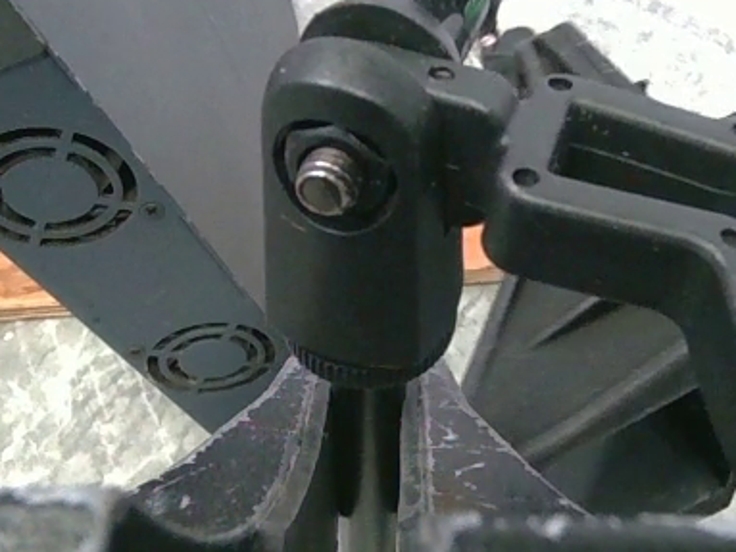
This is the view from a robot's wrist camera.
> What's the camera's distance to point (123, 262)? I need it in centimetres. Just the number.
21.0
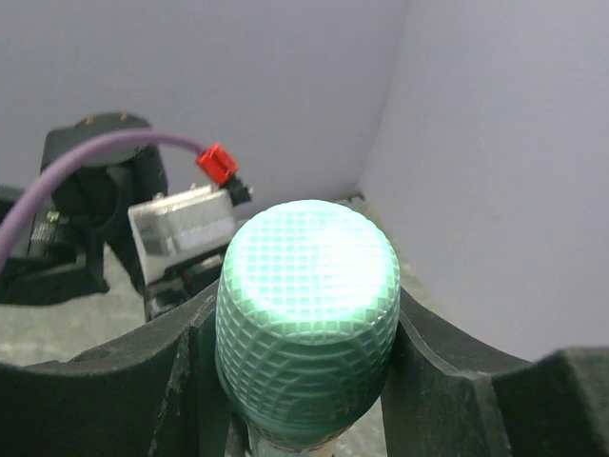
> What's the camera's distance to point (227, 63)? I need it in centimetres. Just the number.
59.7
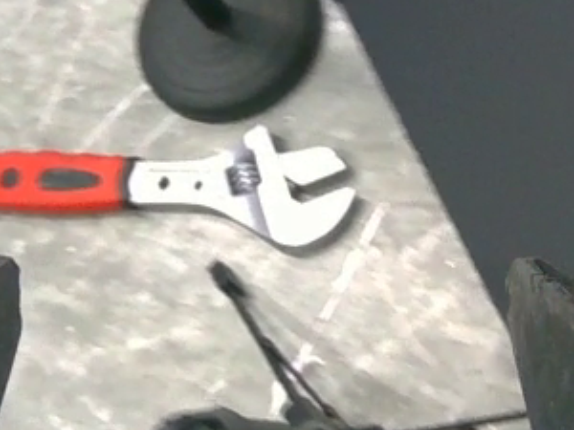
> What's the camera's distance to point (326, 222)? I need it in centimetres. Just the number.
40.9
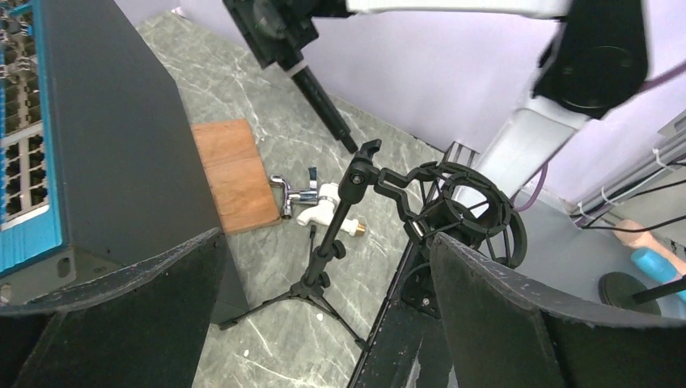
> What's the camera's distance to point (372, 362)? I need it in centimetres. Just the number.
47.0
